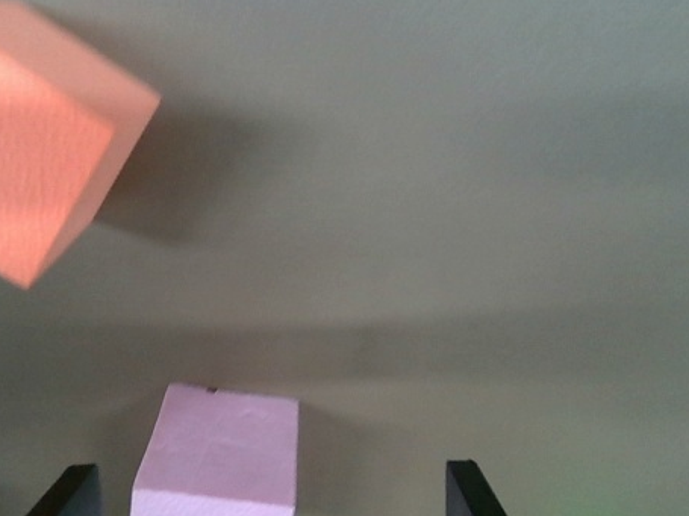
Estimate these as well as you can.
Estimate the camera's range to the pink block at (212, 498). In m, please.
Approximately 0.196 meters.
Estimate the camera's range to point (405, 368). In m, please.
Approximately 0.261 meters.
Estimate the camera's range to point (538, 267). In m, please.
Approximately 0.246 meters.
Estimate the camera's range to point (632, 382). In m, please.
Approximately 0.272 meters.
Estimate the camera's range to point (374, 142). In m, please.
Approximately 0.221 meters.
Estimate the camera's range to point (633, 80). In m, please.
Approximately 0.218 meters.
